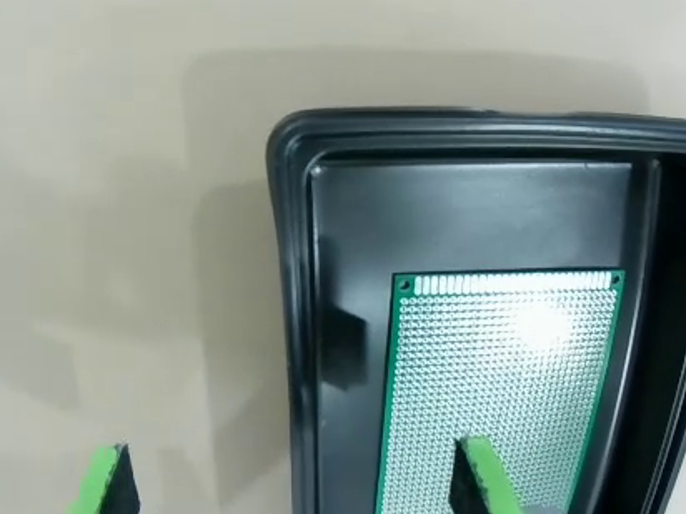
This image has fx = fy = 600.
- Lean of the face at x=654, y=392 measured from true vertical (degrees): 8°
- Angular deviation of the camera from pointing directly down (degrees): 20°
